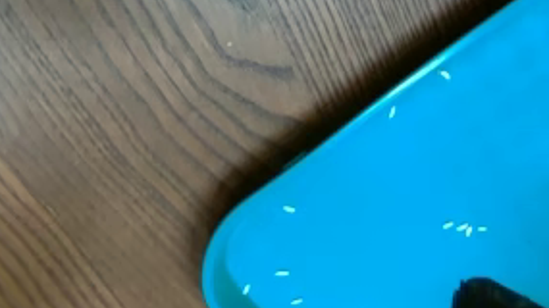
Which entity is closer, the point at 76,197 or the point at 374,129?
the point at 76,197

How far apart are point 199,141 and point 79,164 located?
0.168ft

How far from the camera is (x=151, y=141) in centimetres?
25.9

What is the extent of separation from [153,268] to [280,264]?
6.0 centimetres

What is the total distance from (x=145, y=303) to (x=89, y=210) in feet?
0.197

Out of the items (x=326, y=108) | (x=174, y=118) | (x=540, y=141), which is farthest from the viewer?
(x=540, y=141)

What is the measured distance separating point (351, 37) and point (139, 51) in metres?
0.087

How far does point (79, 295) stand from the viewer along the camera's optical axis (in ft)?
0.945

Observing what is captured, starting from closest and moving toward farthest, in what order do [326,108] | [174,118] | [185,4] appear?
1. [185,4]
2. [174,118]
3. [326,108]

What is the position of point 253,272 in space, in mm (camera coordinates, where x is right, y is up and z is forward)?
(-11, -55, 304)

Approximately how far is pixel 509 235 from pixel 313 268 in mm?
101

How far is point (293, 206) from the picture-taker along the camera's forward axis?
11.50 inches

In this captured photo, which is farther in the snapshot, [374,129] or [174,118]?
[374,129]

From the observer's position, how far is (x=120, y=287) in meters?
0.292

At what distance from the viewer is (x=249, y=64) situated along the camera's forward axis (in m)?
0.255

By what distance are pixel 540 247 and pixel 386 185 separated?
3.98 inches

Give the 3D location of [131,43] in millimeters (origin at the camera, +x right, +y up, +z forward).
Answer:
(-55, 42, 235)

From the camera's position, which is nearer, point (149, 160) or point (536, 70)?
point (149, 160)

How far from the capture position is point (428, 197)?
313 mm

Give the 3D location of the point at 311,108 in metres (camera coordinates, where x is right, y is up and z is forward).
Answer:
(0.015, 0.020, 0.275)

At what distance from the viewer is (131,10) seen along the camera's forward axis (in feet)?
0.748

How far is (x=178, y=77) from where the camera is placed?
248mm

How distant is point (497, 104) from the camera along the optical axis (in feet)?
0.979
